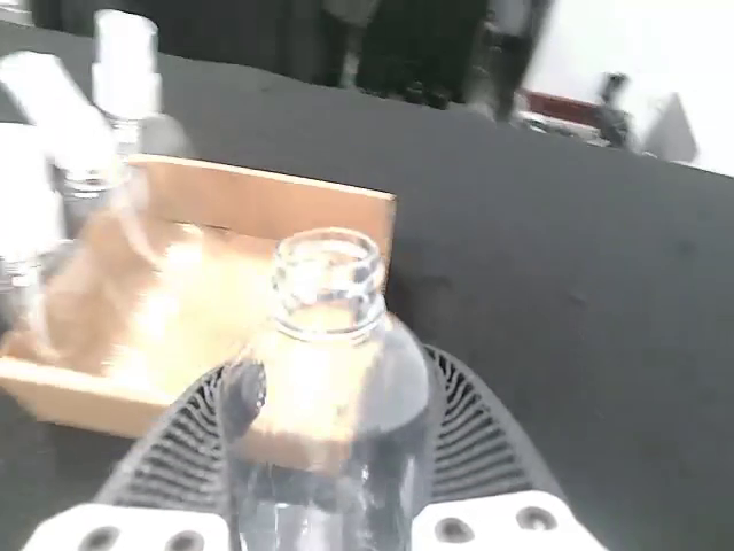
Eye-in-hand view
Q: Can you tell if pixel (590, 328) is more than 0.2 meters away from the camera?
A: Yes.
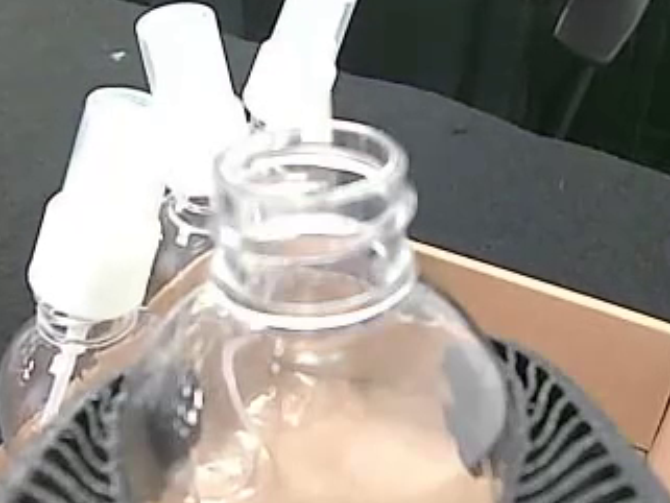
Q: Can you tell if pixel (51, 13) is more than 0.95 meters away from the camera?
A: No.
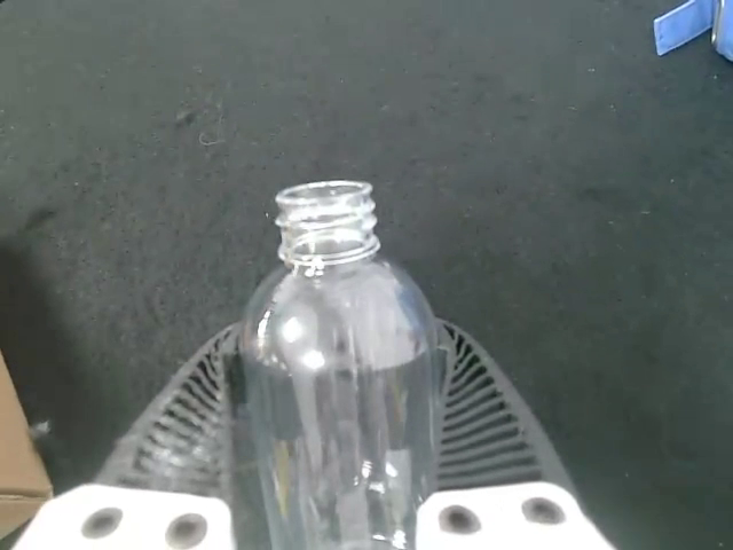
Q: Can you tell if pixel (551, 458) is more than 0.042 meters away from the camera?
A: Yes.
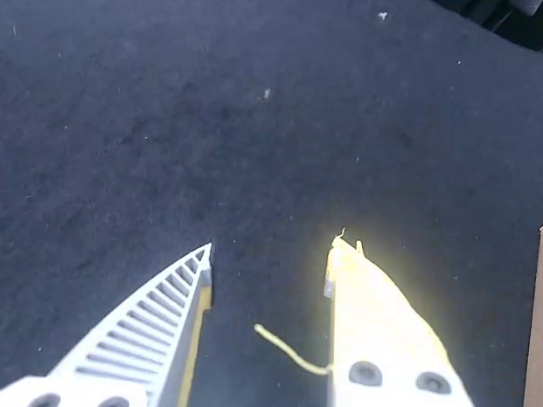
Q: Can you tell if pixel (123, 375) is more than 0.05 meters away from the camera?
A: Yes.
